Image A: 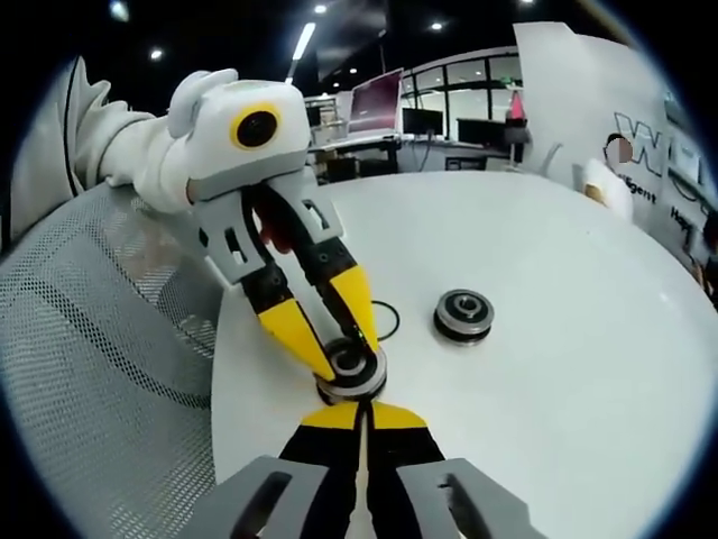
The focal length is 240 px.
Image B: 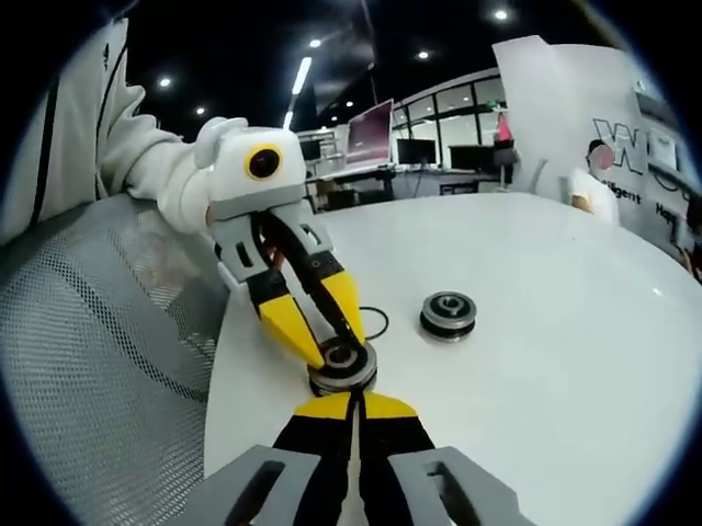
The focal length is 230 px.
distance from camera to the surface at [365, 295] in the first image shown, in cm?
12.9 centimetres

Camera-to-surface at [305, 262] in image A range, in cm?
13.4 centimetres

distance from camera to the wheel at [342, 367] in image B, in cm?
12.3 centimetres

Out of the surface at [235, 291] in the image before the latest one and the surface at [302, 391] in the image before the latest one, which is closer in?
the surface at [302, 391] in the image before the latest one

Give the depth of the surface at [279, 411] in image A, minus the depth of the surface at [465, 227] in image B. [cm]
-27.2 centimetres

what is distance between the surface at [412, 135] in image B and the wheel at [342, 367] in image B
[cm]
487.8 centimetres

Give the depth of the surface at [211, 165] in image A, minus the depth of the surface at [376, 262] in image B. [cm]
-19.2 centimetres

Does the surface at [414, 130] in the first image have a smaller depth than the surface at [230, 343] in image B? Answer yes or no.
no

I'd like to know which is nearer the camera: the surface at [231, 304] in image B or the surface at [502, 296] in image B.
the surface at [502, 296] in image B

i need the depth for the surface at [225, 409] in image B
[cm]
11.6 centimetres

